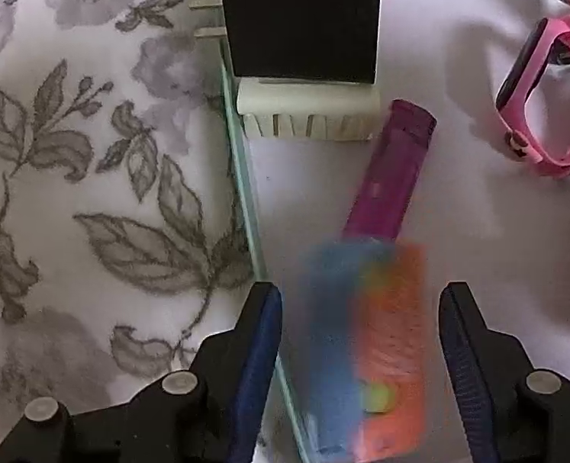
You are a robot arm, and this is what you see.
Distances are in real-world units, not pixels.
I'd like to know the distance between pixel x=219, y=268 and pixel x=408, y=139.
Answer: Approx. 8.8 centimetres
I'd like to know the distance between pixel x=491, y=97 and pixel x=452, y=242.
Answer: Approx. 7.1 centimetres
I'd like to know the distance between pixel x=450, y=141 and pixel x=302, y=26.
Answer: Approx. 8.4 centimetres
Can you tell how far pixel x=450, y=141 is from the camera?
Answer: Approx. 18.5 centimetres
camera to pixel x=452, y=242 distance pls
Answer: Approx. 17.6 centimetres
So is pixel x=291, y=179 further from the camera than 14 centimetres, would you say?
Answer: Yes
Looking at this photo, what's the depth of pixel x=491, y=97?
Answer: Approx. 18.9 centimetres
